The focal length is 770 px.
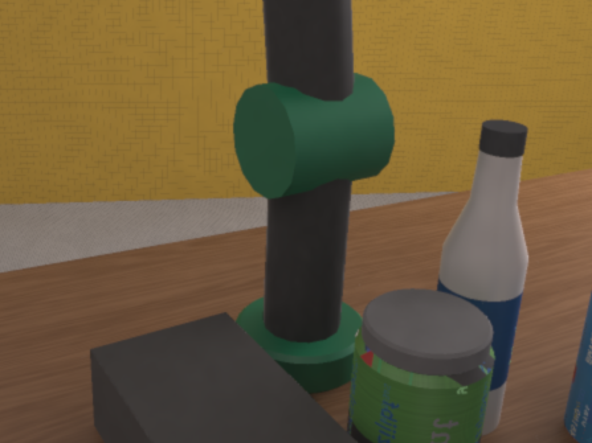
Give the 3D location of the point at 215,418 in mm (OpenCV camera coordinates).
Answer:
(-49, 120, 476)

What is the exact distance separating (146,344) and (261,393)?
9.7 centimetres

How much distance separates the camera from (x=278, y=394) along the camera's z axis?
50.0cm

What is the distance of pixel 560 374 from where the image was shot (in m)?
0.650

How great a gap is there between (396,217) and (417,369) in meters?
0.503

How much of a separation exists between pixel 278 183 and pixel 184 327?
128 millimetres

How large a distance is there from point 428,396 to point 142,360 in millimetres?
198

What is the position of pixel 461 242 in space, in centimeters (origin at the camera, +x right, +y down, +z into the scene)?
(11.3, 1.4, 52.5)

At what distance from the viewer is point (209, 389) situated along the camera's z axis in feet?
1.646

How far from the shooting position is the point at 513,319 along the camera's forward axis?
0.540 meters

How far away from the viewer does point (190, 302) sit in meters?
0.729

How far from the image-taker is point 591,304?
1.771ft

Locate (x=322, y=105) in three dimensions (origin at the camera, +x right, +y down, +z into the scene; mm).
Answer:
(19, -82, 534)

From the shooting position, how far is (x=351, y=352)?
24.01 inches

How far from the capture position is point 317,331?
2.005ft

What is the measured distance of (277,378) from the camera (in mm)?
516
